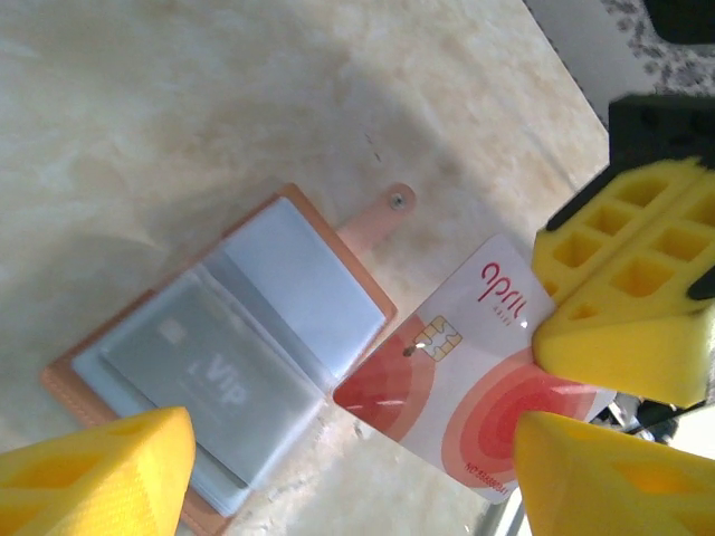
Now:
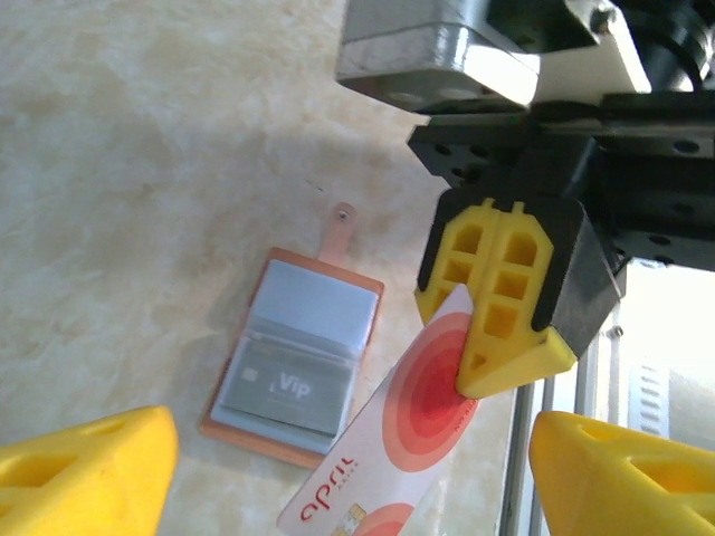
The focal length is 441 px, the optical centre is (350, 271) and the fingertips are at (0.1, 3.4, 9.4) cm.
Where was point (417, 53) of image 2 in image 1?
out of view
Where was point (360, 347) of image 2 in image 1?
[336, 375]
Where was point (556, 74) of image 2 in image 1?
out of view
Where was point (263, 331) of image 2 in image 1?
[222, 280]
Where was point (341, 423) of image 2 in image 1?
[262, 472]
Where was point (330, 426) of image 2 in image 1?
[245, 469]
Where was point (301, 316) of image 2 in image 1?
[282, 290]
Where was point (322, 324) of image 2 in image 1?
[303, 316]
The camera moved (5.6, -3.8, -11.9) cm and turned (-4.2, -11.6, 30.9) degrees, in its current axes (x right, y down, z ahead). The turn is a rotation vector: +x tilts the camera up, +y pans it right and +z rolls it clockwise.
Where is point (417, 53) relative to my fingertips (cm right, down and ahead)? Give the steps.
Match in image 1: out of view, so can't triangulate
Depth by eye ≈ 9.8 cm
Right of the camera = (x − centre x) × depth ÷ focal length = (417 − 350) × 9.8 ÷ 441 = 1.5 cm
Down from the camera = (y − centre y) × depth ÷ focal length = (53 − 271) × 9.8 ÷ 441 = -4.8 cm
From the fingertips = (right, down, depth) − fingertips = (1.5, -4.8, 9.8) − (0.1, 3.4, 9.4) = (1.4, -8.2, 0.4) cm
Would closing now pinch that exact spot? no
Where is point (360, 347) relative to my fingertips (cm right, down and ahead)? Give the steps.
Match in image 1: (336, 375)
Lens distortion: small
Corrected for the turn = (336, 375) rotated by (4.2, 11.6, -30.9) degrees = (469, 314)
Shift in x = 469 − 360 = 109 px
Pixels from centre = 469 − 350 = 119 px
Depth = (focal length × move right − pixels from centre × move ahead) ÷ shift = (441 × 5.6 − 119 × (-11.9)) ÷ 109 = (2469.6 − (-1416.1)) ÷ 109 = 3885.7 ÷ 109 = 35.6 cm
Right of the camera = (x − centre x) × depth ÷ focal length = (360 − 350) × 35.6 ÷ 441 = 0.8 cm
Down from the camera = (y − centre y) × depth ÷ focal length = (347 − 271) × 35.6 ÷ 441 = 6.1 cm
From the fingertips = (right, down, depth) − fingertips = (0.8, 6.1, 35.6) − (0.1, 3.4, 9.4) = (0.7, 2.7, 26.2) cm
Would closing now pinch that exact spot? no
